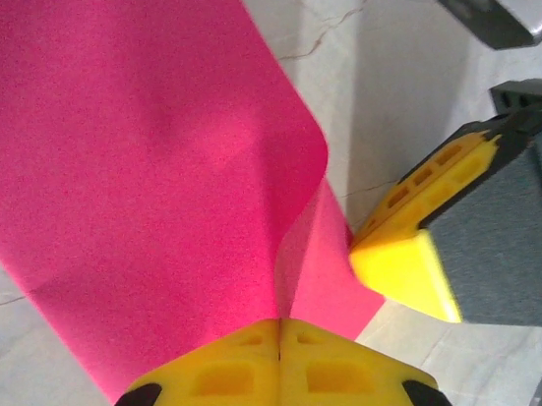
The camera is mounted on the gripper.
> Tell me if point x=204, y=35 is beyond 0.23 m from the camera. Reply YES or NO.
NO
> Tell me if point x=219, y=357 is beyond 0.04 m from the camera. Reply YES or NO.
YES
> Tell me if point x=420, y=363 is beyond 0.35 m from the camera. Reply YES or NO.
NO
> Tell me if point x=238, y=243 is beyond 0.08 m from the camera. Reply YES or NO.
YES
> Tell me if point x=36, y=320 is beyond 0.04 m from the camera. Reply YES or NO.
YES
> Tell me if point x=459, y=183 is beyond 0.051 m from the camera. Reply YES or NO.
YES
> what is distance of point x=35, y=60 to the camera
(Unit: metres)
0.091 m
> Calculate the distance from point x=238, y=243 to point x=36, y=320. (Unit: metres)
0.056 m
